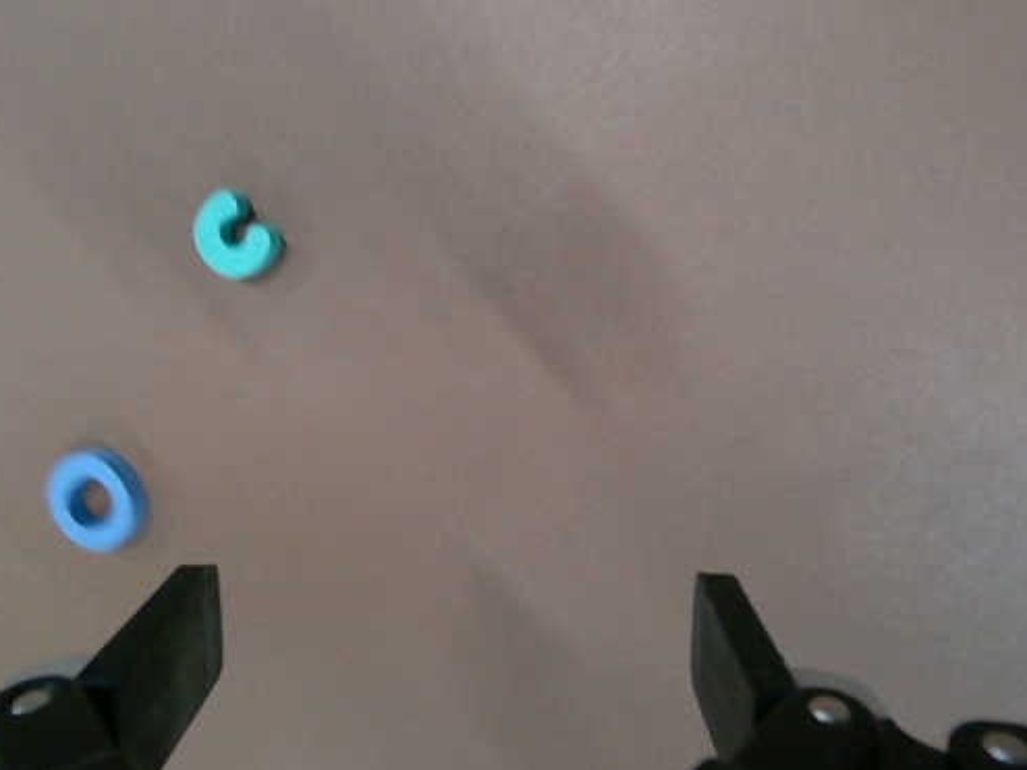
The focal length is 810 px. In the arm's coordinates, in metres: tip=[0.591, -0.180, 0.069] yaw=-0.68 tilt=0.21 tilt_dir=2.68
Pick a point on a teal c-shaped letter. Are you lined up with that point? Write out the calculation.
Teal c-shaped letter: pixel (235, 237)
Going straight down, the gripper lands at: (524, 487)
Offset right in the image ≈ -0.088 m
Offset up in the image ≈ 0.073 m
Image right, in the arm's axes = (cos(yaw), sin(yaw)) = (cos(-0.68), sin(-0.68)) = (0.778, -0.629)
Image up, in the arm's axes = (-sin(yaw), cos(yaw)) = (0.629, 0.778)
Move = offset right × image right + offset up × image up = -0.088 × (0.778, -0.629) + 0.073 × (0.629, 0.778) = (-0.023, 0.112) m
New position = tip + move = (0.591, -0.180) + (-0.023, 0.112) = (0.568, -0.068) m
Distance to move = √((-0.023)² + 0.112²) = 0.114 m
Lined up (within 0.02 m)? 0.114 ≥ 0.02, so no
